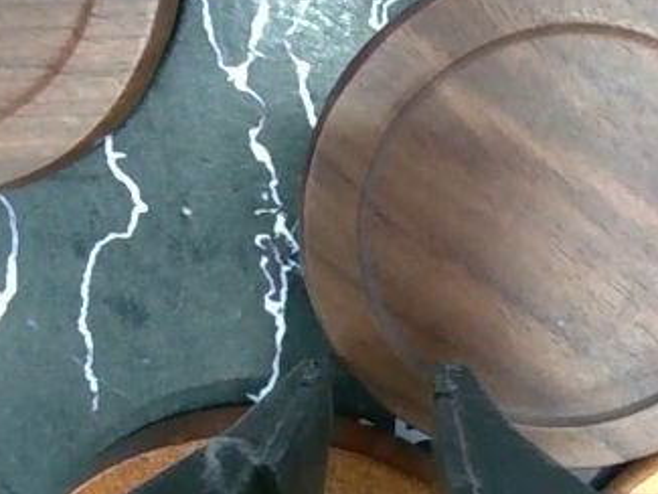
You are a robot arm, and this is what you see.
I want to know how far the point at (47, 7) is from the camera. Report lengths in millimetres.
147

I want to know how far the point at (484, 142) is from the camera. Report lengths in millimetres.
143

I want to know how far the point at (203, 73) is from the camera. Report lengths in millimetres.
152

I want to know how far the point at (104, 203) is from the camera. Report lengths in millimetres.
161

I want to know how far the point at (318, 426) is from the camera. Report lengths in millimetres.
145

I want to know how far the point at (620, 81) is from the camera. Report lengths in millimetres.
137

